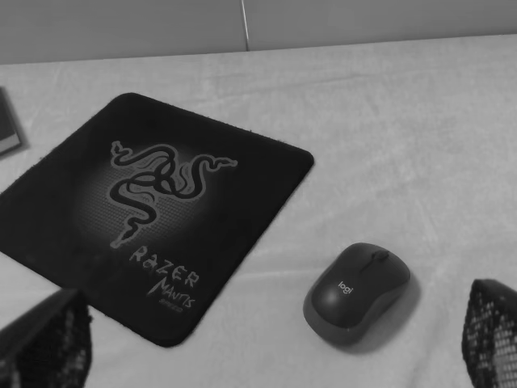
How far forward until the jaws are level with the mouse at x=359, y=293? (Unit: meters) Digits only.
0.212
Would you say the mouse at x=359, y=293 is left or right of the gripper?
right
